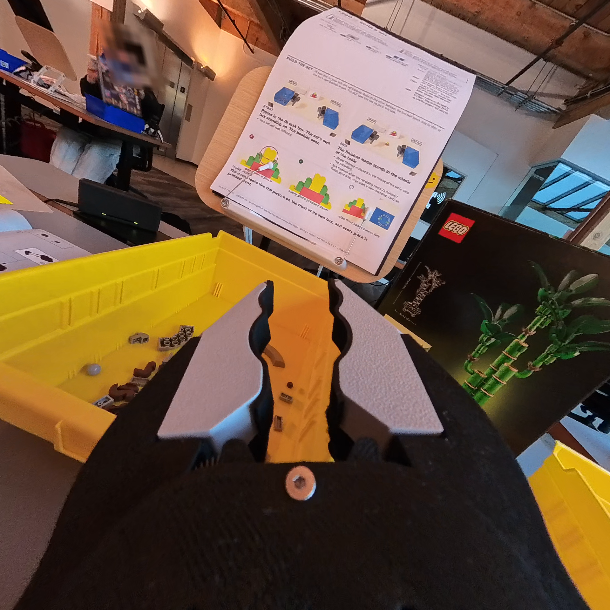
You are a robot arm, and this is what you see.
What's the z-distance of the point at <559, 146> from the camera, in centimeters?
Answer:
~320.2 cm.
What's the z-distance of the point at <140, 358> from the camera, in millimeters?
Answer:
~255 mm.
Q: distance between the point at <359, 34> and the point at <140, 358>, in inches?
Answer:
~22.3 in.
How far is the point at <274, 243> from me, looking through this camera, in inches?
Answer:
~148.5 in.
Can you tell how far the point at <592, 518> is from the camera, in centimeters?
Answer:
~19.5 cm.
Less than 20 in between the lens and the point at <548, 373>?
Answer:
Yes.
